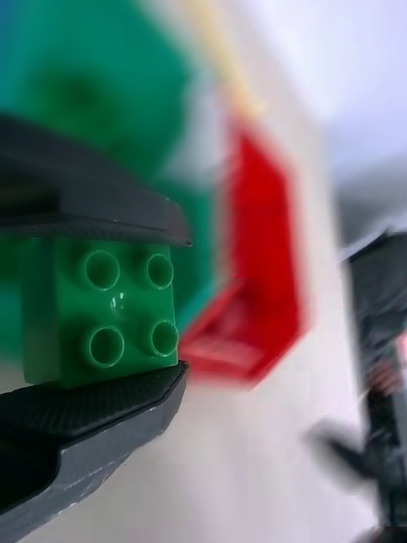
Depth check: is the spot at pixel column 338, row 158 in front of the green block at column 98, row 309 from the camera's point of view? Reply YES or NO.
NO
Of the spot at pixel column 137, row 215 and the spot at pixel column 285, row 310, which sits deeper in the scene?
the spot at pixel column 285, row 310
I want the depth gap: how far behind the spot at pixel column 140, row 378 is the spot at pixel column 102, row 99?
13.8 cm
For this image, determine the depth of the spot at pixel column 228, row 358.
26.4 cm
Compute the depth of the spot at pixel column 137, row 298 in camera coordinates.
8.8 cm
